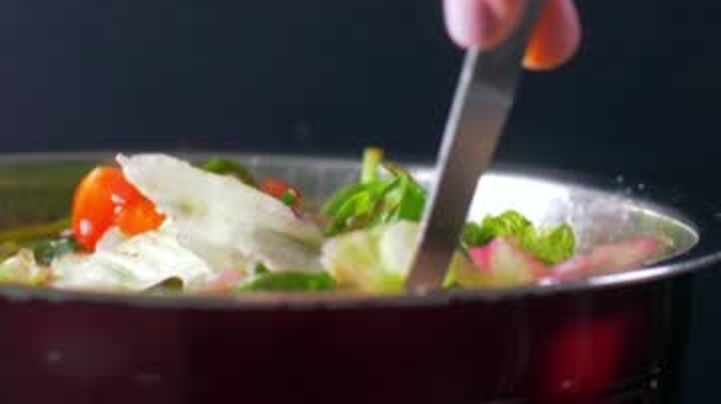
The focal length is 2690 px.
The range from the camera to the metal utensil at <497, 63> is 60.5cm.
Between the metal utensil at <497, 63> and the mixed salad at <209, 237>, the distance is 15.0cm.
